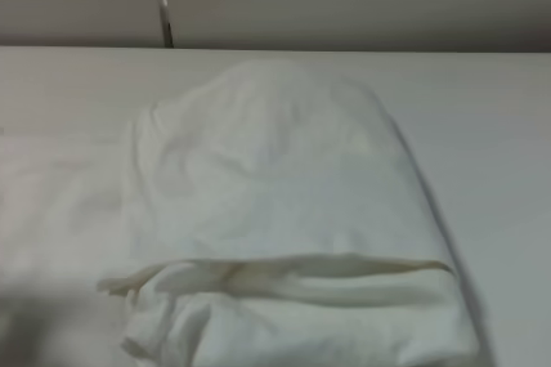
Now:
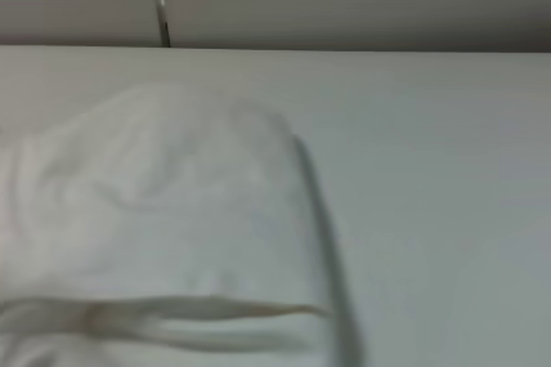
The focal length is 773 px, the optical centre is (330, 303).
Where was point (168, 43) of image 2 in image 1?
[170, 43]
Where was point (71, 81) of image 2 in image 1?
[75, 82]
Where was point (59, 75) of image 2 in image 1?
[63, 75]
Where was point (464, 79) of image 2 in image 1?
[467, 79]
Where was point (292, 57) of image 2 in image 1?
[295, 57]
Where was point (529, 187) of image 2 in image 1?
[532, 187]
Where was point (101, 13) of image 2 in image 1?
[104, 14]
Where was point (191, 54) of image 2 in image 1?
[194, 55]
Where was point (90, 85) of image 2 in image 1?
[94, 86]
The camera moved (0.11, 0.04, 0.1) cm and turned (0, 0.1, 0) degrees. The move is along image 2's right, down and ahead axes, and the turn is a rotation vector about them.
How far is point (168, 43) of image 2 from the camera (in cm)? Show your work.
Match in image 1: (170, 43)
Lens distortion: small
Corrected for the turn = (170, 43) rotated by (0, -0.1, 0) degrees = (169, 43)
Disparity in x = 169 - 168 = 1 px, too small to triangulate
Estimated depth ≈ 67.0 cm
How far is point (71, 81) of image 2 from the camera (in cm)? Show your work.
Match in image 1: (75, 82)
Lens distortion: small
Corrected for the turn = (75, 82) rotated by (0, -0.1, 0) degrees = (74, 82)
Disparity in x = 74 - 71 = 3 px, too small to triangulate
Estimated depth ≈ 62.6 cm
